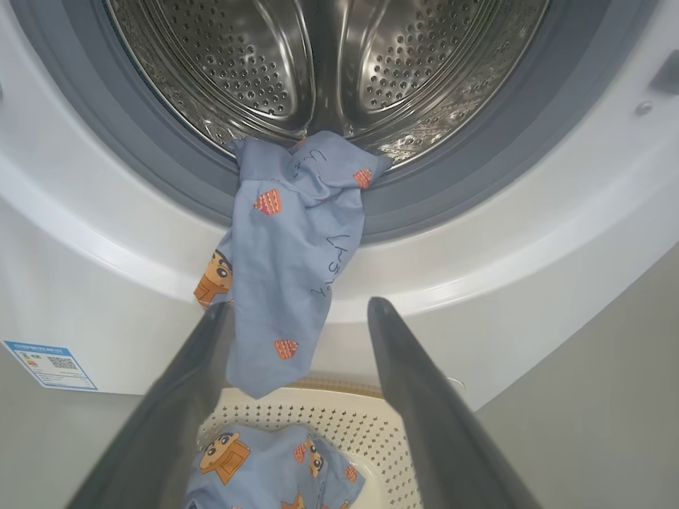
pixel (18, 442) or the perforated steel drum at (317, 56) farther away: perforated steel drum at (317, 56)
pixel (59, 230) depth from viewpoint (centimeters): 24
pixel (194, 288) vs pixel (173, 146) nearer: pixel (173, 146)
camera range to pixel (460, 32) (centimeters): 50
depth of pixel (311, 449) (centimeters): 40
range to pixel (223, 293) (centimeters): 27
